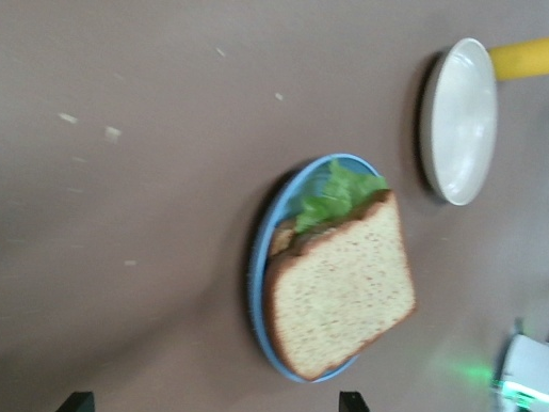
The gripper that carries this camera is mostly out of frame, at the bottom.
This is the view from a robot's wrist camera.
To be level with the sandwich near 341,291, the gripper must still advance 6.4 inches.
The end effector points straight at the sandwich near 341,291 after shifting 3.4 inches right and 0.4 inches up.
